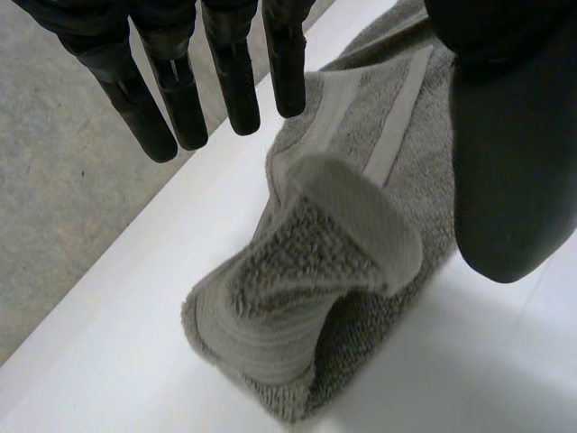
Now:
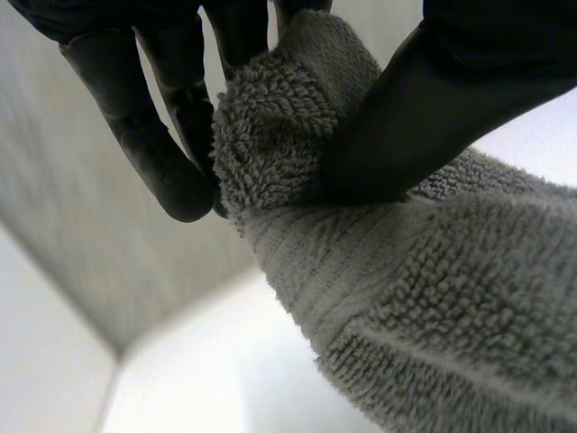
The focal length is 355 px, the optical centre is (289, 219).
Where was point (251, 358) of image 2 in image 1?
[98, 343]
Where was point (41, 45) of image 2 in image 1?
out of view
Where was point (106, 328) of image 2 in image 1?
out of view
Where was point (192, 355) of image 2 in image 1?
[39, 366]
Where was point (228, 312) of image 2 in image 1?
[76, 301]
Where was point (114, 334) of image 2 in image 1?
out of view
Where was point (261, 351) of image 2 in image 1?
[108, 330]
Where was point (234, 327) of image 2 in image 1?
[82, 316]
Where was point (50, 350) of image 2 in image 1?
out of view
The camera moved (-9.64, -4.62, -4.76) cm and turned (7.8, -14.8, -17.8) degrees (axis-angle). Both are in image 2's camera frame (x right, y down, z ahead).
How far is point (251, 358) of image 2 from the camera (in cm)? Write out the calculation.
In image 1: (98, 343)
Lens distortion: small
Without the rotation = (98, 343) rotated by (-7.8, 14.8, 17.8) degrees = (164, 334)
Disparity in x = 164 - 251 = -87 px
Pixels from centre = 164 - 289 = -125 px
Depth = (focal length · move right - pixels from centre · move ahead) / disparity = (355 · (-9.64) - (-125) · (-4.76)) / (-87) = (-3422.2 - 595) / (-87) = -4017.2 / (-87) = 46.2 cm
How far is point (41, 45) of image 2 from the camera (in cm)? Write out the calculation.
In image 1: out of view, so can't triangulate
Estimated depth ≈ 50.4 cm
